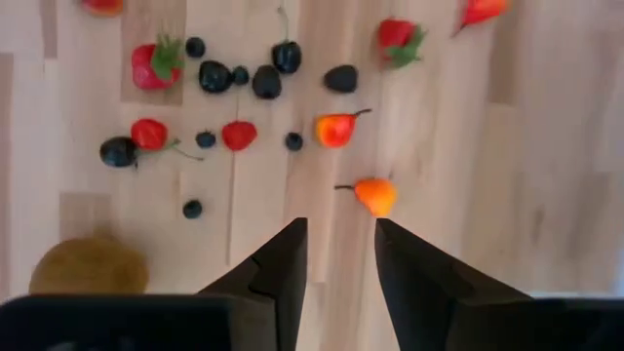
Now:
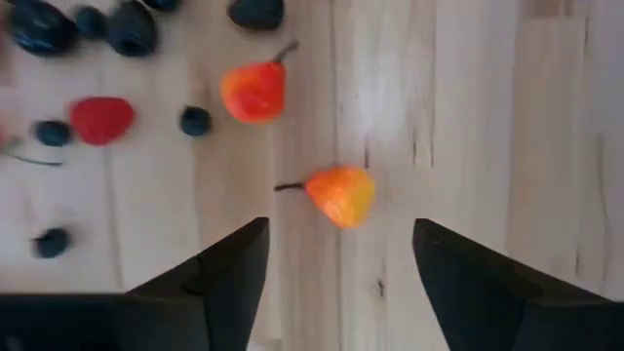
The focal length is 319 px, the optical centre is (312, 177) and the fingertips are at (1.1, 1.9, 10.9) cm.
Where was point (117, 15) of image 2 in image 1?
[258, 73]
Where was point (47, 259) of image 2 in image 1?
[188, 219]
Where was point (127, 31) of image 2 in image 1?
[268, 87]
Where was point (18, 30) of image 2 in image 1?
[203, 78]
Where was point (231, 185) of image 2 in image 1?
[308, 183]
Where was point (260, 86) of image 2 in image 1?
[340, 129]
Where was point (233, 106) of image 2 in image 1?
[323, 138]
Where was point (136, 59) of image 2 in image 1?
[265, 101]
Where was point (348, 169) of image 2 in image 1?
[381, 180]
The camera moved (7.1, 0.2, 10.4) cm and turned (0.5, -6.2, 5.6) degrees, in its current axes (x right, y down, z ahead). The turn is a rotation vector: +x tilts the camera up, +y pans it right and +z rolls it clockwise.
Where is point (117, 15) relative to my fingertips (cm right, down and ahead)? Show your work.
Same point in image 1: (258, 73)
Lens distortion: small
With the camera's turn undone = (258, 73) rotated by (-0.5, 6.2, -5.6) degrees = (284, 81)
Shift in x = 284 − 117 = 167 px
Pixels from centre = 284 − 312 = -28 px
Depth = (focal length × move right − pixels from centre × move ahead) / shift = (319 × 7.1 − (-28) × 10.4) / 167 = (2264.9 − (-291.2)) / 167 = 2556.1 / 167 = 15.3 cm
Right of the camera ≈ -9.5 cm
Down from the camera ≈ -7.9 cm
Offset = (right, down, depth) − fingertips = (-9.5, -7.9, 15.3) − (1.1, 1.9, 10.9) = (-10.6, -9.8, 4.4) cm
Would the fingertips close on that exact spot? no
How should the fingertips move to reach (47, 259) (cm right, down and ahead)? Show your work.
Same point in image 1: (188, 219)
Lens distortion: small
With the camera's turn undone = (188, 219) rotated by (-0.5, 6.2, -5.6) degrees = (231, 230)
Shift in x = 231 − 47 = 184 px
Pixels from centre = 231 − 312 = -81 px
Depth = (focal length × move right − pixels from centre × move ahead) / shift = (319 × 7.1 − (-81) × 10.4) / 184 = (2264.9 − (-842.4)) / 184 = 3107.3 / 184 = 16.9 cm
Right of the camera ≈ -14.3 cm
Down from the camera ≈ 4.4 cm
Offset = (right, down, depth) − fingertips = (-14.3, 4.4, 16.9) − (1.1, 1.9, 10.9) = (-15.4, 2.5, 6.0) cm
Would the fingertips close on that exact spot? no
